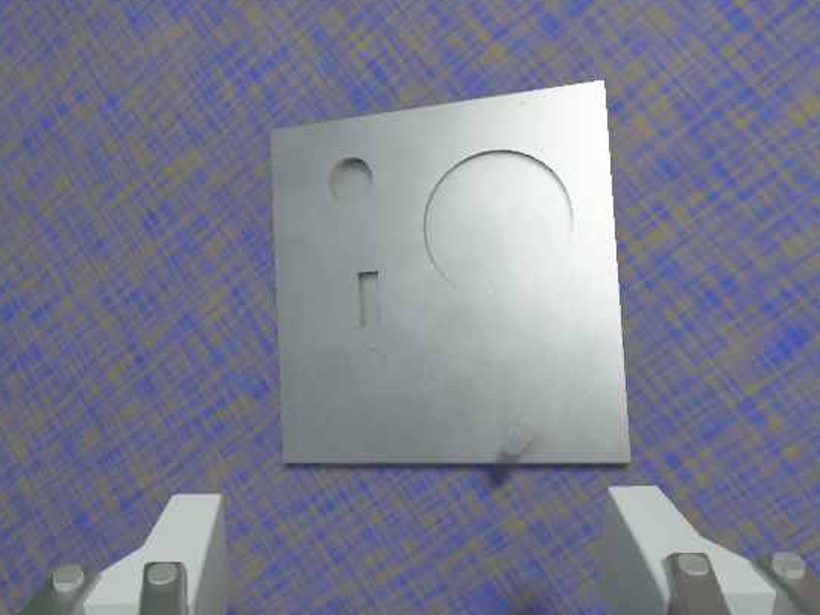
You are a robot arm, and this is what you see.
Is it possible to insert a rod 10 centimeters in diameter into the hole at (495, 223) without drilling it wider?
no
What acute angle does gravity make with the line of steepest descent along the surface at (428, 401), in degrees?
approx. 90°
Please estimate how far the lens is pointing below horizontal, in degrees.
approx. 76°
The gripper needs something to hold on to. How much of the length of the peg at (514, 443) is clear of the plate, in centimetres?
approx. 3 centimeters
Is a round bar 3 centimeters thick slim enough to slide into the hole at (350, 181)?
no
